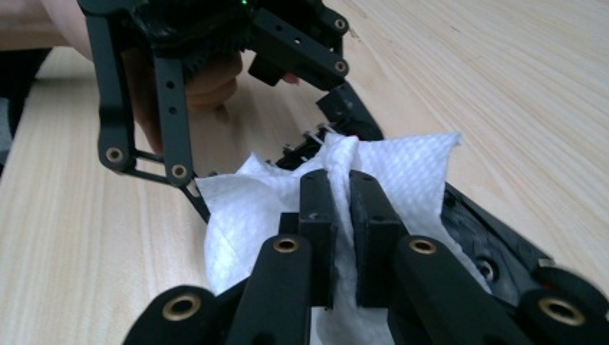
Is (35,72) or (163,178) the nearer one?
(163,178)

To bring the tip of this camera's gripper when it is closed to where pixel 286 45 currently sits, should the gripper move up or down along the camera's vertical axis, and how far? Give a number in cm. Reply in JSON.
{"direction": "up", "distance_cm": 6.1}

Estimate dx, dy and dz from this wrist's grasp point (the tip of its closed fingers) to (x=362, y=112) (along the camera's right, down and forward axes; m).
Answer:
(0.020, -0.035, 0.039)

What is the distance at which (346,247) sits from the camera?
0.085 metres

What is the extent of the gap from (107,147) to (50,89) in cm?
19.2

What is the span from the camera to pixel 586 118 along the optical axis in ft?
0.616

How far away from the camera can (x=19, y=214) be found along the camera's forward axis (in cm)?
16.9

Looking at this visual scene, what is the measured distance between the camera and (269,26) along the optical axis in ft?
0.436

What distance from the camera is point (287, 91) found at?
0.731ft

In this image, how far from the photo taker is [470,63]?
9.06 inches

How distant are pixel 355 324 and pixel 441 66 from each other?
20.9 cm

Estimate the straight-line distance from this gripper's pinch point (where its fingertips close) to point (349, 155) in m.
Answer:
0.017

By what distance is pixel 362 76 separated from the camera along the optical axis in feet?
0.751

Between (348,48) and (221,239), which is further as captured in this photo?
(348,48)

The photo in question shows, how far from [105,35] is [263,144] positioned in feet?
0.320

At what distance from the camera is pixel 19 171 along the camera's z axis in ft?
0.622

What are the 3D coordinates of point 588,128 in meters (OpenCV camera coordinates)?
(0.167, -0.026, 0.183)

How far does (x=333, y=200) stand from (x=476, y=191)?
0.345 ft

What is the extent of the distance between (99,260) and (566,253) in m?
0.215

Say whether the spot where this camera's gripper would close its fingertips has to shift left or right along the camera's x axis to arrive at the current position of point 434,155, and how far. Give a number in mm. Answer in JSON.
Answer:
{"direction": "right", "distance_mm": 31}

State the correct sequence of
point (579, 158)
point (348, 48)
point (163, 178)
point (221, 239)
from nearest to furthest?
point (221, 239) < point (163, 178) < point (579, 158) < point (348, 48)

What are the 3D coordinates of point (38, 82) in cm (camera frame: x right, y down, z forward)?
(-21.5, -7.2, 25.1)

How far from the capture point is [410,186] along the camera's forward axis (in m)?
0.099

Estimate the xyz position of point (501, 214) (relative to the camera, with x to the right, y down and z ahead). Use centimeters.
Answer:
(9.7, 2.1, 15.1)

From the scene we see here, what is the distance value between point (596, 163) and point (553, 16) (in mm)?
171

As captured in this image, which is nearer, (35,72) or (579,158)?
(579,158)

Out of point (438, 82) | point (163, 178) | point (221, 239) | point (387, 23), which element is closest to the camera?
point (221, 239)
